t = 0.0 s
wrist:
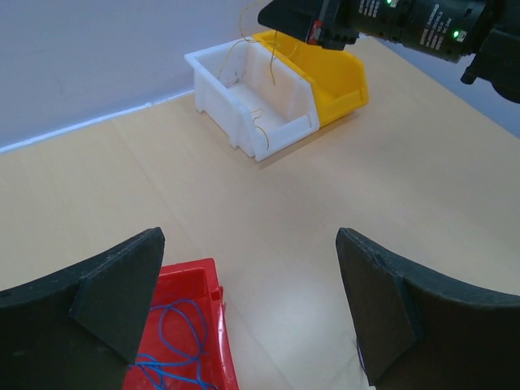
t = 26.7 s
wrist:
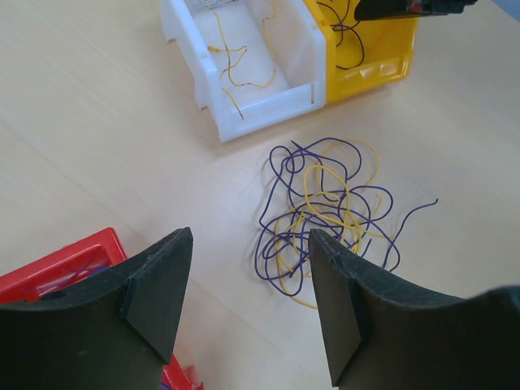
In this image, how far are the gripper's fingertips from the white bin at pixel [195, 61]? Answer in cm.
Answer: roughly 19.7 cm
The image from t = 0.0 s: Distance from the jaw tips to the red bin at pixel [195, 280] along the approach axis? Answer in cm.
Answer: roughly 4.2 cm
